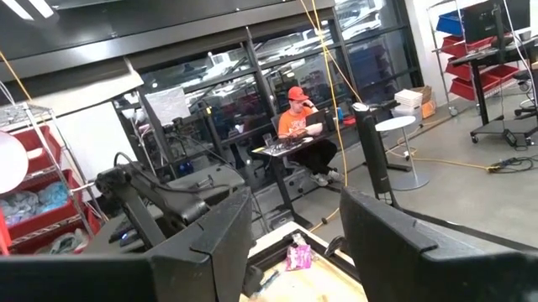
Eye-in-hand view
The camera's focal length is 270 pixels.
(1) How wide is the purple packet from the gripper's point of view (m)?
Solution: Maybe 0.07m.
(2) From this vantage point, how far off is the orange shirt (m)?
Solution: Maybe 3.24m.
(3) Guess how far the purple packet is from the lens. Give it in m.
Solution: 0.75m from the camera.
